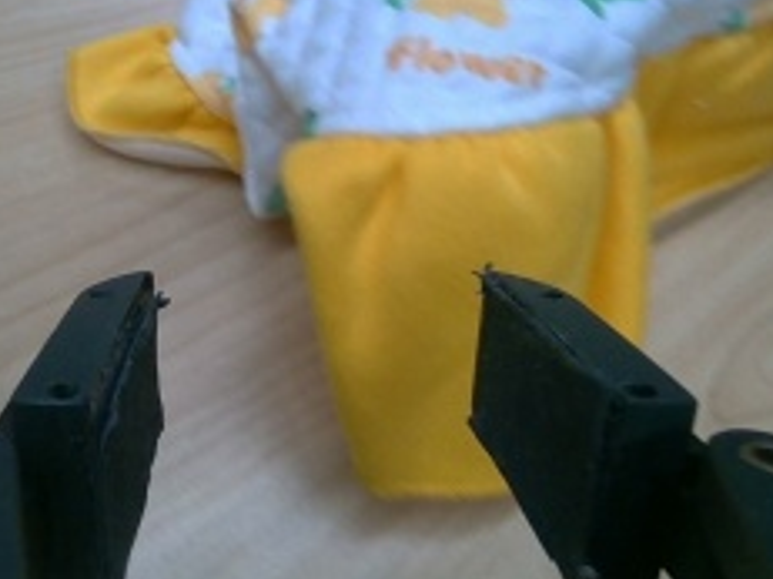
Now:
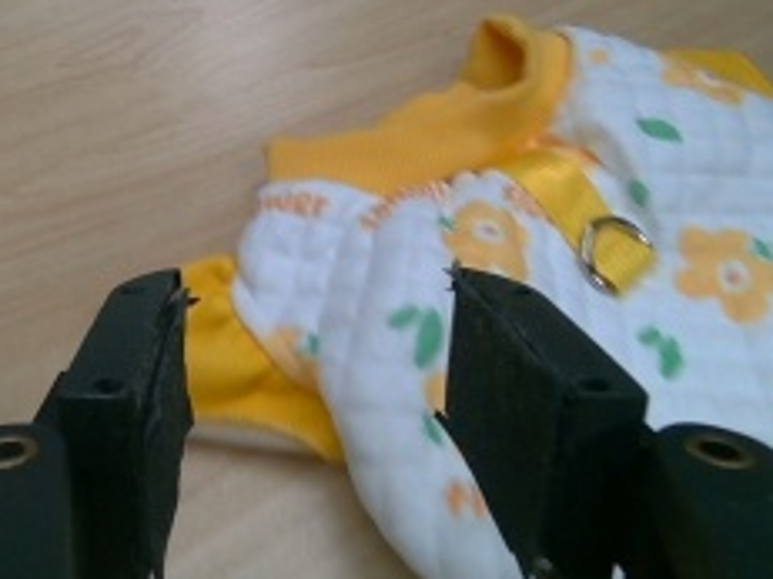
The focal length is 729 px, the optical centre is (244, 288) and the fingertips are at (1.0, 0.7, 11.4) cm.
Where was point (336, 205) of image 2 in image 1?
out of view
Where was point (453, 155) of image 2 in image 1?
out of view
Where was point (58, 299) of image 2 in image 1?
[34, 106]
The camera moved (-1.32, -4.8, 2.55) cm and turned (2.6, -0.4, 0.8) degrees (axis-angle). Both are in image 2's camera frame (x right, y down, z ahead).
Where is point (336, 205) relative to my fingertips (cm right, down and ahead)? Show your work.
Match in image 1: out of view, so can't triangulate
Depth ≈ 19.4 cm
Right of the camera = (x - centre x) × depth / focal length = (336 - 244) × 19.4 / 729 = 2.4 cm
Down from the camera = (y - centre y) × depth / focal length = (205 - 288) × 19.4 / 729 = -2.2 cm
From the fingertips = (right, down, depth) - fingertips = (2.4, -2.2, 19.4) - (1.0, 0.7, 11.4) = (1.4, -2.9, 8.0) cm
Between the fingers? no
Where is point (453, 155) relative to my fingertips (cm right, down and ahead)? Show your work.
Match in image 1: out of view, so can't triangulate
Depth ≈ 20.9 cm
Right of the camera = (x - centre x) × depth / focal length = (453 - 244) × 20.9 / 729 = 6.0 cm
Down from the camera = (y - centre y) × depth / focal length = (155 - 288) × 20.9 / 729 = -3.8 cm
From the fingertips = (right, down, depth) - fingertips = (6.0, -3.8, 20.9) - (1.0, 0.7, 11.4) = (5.0, -4.5, 9.5) cm
Between the fingers? no
